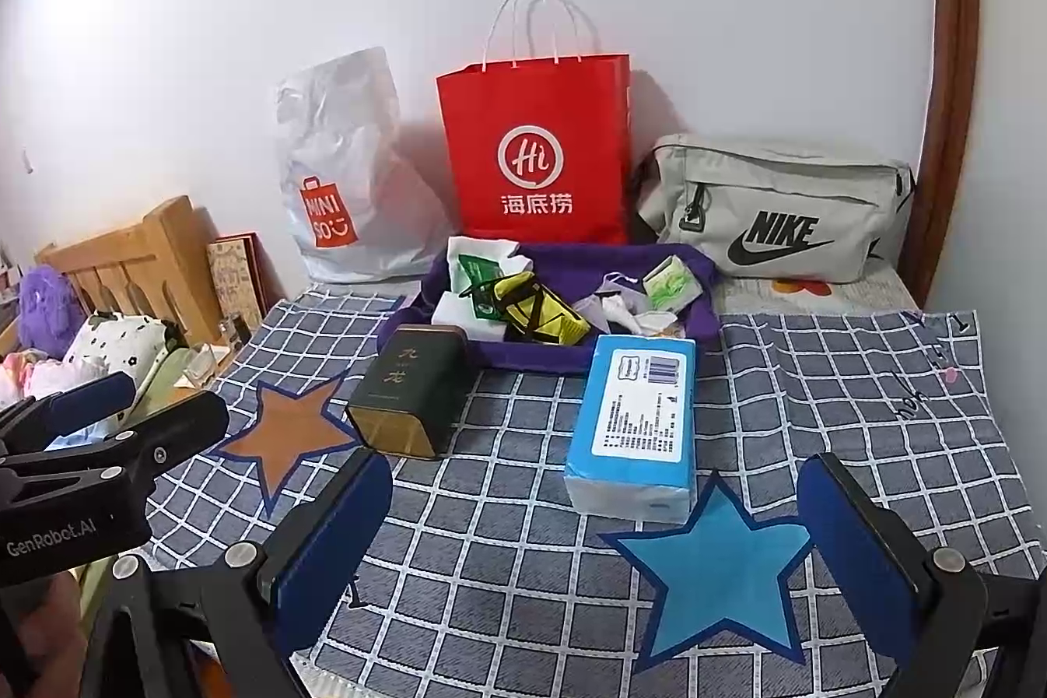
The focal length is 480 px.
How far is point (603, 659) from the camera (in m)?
0.26
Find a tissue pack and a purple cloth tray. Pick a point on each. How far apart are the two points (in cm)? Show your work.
Tissue pack: at (631, 452), depth ≈ 33.1 cm
Purple cloth tray: at (570, 269), depth ≈ 63.4 cm
Gap across the image ≈ 16.9 cm
Depth gap = 63.4 − 33.1 = 30.3 cm
Total distance = √(gap across the image² + depth gap²) = √(16.9² + 30.3²) = 34.7 cm
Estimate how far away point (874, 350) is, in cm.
48.0
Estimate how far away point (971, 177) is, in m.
0.53
